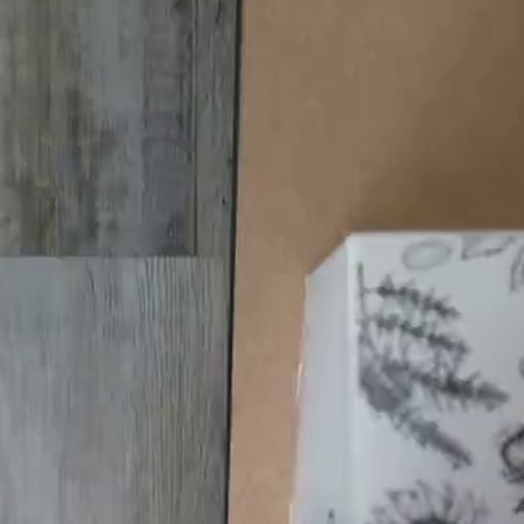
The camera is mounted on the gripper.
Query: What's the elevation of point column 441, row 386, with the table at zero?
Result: It's 0.182 metres up.
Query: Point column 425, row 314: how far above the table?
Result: Its height is 0.181 metres.
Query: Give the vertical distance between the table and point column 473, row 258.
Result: It's 0.181 metres up.
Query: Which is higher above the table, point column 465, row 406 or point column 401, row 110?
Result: Point column 465, row 406 is higher.
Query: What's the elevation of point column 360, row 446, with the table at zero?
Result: Its height is 0.180 metres.
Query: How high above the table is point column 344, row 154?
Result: Its height is 0.000 metres.
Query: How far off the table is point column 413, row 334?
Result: Its height is 0.181 metres.
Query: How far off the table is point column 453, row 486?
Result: It's 0.182 metres up.
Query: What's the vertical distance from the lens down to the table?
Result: The camera is at 0.289 metres.
